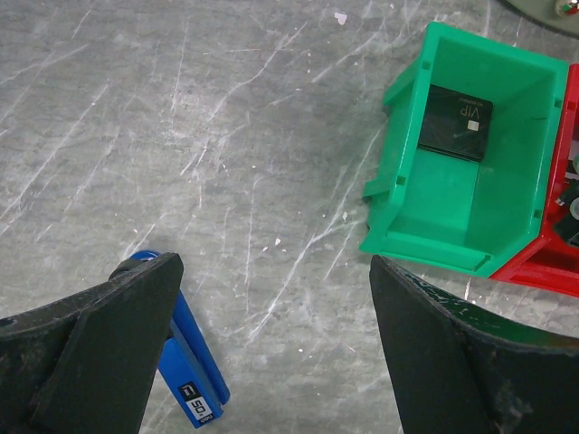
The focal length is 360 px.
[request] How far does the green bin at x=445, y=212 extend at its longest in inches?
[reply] 7.4 in
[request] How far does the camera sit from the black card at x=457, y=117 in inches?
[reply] 13.2 in
